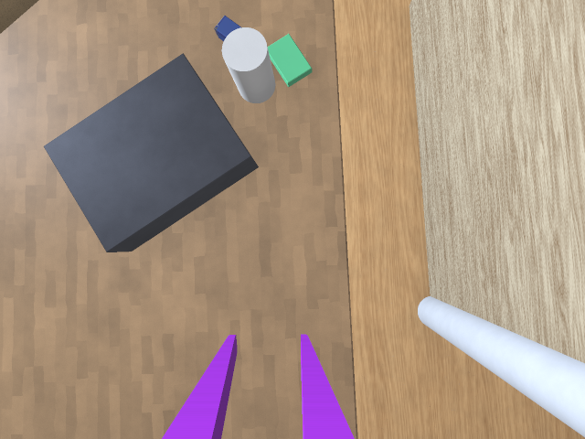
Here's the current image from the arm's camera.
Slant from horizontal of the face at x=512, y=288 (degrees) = 90
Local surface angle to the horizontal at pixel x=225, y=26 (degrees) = 0
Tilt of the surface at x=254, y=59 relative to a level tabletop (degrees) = 0
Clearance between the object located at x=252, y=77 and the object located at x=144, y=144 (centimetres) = 3
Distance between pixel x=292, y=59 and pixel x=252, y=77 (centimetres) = 8
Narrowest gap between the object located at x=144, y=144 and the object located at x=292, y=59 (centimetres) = 8
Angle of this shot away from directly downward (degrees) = 5
